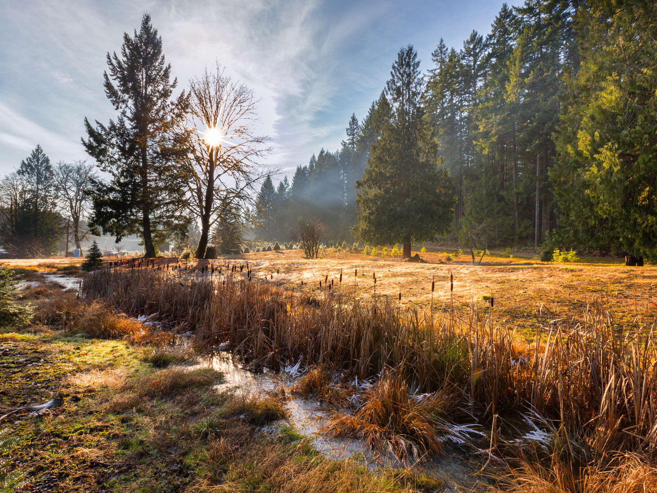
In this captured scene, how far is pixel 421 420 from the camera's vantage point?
2463mm

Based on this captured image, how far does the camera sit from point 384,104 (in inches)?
887

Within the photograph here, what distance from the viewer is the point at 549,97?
26.4 meters

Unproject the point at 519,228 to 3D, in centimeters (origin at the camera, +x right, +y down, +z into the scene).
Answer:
(2043, -191, 2998)

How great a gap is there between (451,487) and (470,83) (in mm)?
49041

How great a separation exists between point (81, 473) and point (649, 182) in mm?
15363

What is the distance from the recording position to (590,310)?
12.9ft

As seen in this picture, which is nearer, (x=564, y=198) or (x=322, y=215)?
(x=564, y=198)

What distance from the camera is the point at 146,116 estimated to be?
801 inches

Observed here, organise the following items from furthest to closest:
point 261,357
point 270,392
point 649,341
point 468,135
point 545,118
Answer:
point 468,135 → point 545,118 → point 261,357 → point 270,392 → point 649,341

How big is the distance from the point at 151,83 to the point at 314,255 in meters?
17.1

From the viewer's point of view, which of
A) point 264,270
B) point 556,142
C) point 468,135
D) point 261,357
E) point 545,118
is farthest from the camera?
point 468,135

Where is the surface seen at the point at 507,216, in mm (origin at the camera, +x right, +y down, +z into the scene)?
(20186, -3313, 31624)

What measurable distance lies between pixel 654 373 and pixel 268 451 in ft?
9.80

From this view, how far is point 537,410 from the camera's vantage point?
2.58 meters

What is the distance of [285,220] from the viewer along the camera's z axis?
61.5 m

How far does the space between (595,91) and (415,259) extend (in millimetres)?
12078

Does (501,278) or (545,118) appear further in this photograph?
(545,118)

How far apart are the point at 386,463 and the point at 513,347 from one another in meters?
2.09

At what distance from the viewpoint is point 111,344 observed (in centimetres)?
490

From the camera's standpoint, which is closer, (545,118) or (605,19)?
(605,19)

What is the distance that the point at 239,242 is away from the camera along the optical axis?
1886 cm

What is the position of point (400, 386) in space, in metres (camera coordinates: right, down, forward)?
(0.70, 1.35, 2.73)
